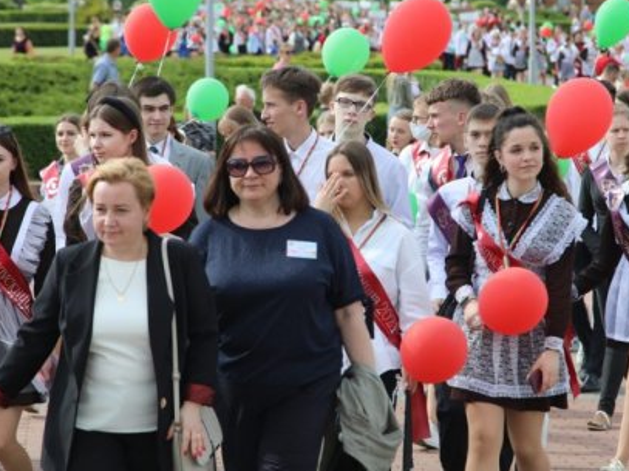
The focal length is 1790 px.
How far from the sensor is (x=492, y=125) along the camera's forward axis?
774 cm

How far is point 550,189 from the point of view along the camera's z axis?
23.5ft

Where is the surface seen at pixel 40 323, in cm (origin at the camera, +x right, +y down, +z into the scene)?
(-88, 28, 575)

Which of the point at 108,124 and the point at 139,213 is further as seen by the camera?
the point at 108,124

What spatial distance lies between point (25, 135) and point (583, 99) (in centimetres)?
1949

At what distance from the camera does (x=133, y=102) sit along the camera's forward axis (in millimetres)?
7288

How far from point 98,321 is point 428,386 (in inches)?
134

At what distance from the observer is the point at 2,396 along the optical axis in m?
5.79

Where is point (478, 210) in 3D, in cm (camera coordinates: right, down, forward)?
(66, -10, 720)

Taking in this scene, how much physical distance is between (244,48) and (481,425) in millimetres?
47789

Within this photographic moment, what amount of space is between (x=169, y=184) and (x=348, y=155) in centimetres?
69

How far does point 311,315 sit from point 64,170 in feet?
7.07

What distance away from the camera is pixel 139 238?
567cm

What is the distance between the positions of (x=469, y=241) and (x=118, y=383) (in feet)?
6.92

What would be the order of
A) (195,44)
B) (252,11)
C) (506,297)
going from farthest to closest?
1. (252,11)
2. (195,44)
3. (506,297)

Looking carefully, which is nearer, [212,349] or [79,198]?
[212,349]

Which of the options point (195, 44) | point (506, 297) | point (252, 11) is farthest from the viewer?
point (252, 11)

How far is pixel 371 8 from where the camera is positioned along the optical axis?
256ft

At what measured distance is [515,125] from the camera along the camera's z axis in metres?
7.06

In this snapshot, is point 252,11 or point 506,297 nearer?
point 506,297

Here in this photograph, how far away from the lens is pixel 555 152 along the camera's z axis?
319 inches

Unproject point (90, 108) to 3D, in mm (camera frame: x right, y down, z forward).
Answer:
(-916, -518, 7314)

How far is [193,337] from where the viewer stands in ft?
18.4
